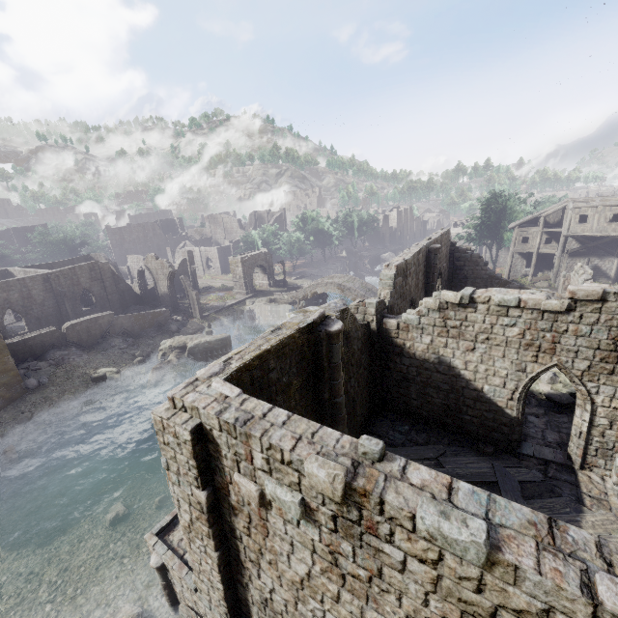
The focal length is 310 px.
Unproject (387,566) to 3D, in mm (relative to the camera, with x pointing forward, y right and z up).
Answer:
(4117, 1049, -3429)

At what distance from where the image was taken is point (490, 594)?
131 inches

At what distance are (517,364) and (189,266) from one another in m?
50.3

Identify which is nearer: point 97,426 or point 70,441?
point 70,441

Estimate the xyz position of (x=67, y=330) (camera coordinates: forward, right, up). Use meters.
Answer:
(29.12, -22.80, -2.05)

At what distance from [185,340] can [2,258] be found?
5123cm

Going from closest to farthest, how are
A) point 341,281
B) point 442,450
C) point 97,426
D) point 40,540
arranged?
point 442,450, point 40,540, point 97,426, point 341,281

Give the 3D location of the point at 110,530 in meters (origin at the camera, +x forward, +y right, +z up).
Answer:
(14.91, -9.57, -10.69)

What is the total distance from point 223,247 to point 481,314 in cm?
6159

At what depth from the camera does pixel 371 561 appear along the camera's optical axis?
14.0ft

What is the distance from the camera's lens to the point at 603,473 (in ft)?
36.4

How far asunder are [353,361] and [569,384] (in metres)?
11.7

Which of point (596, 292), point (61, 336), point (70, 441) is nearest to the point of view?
point (596, 292)

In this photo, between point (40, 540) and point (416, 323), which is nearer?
point (416, 323)

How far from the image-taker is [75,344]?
29.9 m

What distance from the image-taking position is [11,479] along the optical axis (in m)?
18.1

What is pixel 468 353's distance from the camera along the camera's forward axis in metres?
12.3

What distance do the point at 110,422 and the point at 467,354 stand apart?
24986mm

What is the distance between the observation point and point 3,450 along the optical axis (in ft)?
62.9

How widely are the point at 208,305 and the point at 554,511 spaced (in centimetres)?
4195

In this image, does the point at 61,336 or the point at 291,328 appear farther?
the point at 61,336

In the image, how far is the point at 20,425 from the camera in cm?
2162

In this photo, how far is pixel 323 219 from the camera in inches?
2869
